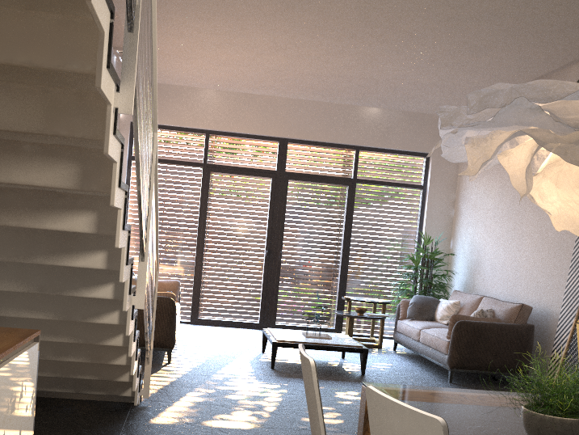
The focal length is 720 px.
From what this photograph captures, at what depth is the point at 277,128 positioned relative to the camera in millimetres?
10811

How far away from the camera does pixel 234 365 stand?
7460mm

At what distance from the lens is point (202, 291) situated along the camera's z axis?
35.4 ft

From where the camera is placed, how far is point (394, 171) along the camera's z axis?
11.2m

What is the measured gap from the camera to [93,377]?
15.8 ft

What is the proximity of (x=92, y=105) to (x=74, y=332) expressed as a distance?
2.08 meters

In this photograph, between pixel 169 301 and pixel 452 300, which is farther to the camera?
pixel 452 300

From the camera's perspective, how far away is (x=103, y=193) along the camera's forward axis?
292 centimetres

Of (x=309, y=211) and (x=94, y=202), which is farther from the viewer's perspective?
(x=309, y=211)

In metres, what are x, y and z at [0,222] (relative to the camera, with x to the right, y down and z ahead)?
(-1.25, 0.02, 3.09)

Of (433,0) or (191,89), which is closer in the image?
(433,0)

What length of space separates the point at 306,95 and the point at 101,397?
5988 mm

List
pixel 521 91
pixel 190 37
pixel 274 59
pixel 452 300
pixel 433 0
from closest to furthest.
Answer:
pixel 521 91 → pixel 433 0 → pixel 190 37 → pixel 274 59 → pixel 452 300

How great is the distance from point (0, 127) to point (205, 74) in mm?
7119

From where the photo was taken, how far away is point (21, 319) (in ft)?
13.8

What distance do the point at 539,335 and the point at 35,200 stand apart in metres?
6.41

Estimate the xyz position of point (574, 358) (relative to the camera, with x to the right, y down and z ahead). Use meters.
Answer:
(2.68, 1.32, 6.67)

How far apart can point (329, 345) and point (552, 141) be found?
18.2 feet

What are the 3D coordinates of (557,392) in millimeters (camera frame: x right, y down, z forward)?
(947, 616, 2496)

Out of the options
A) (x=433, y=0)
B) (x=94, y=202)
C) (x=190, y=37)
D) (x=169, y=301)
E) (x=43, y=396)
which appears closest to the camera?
(x=94, y=202)

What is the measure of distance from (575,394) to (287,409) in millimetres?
3500

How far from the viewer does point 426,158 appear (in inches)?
441

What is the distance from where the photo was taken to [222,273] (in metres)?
10.8
